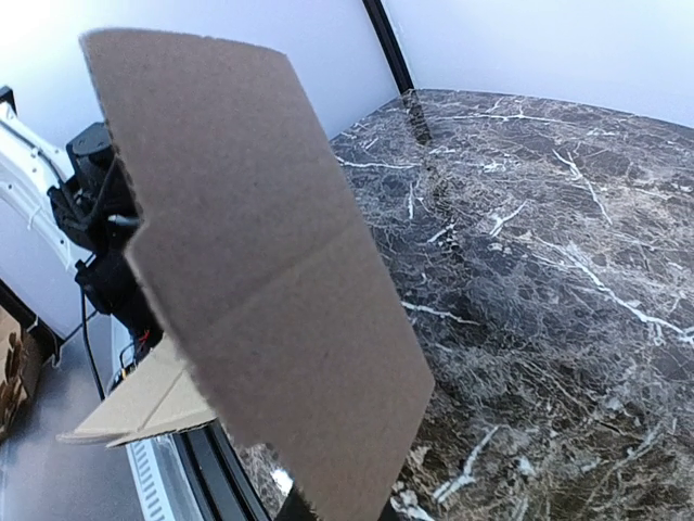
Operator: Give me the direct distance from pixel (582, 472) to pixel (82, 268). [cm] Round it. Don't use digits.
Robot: Fifty-six centimetres.
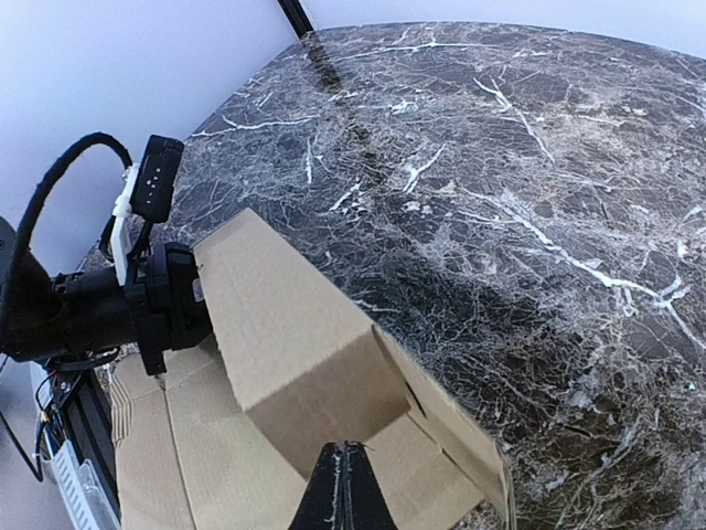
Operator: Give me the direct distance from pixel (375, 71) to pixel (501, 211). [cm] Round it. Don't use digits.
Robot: Thirty-two centimetres.
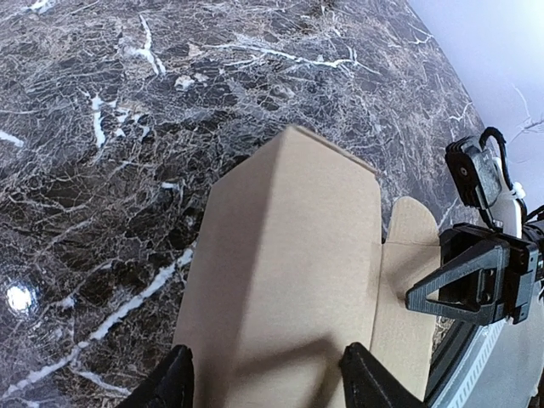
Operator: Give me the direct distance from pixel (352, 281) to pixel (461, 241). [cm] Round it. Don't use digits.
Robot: Sixteen centimetres.
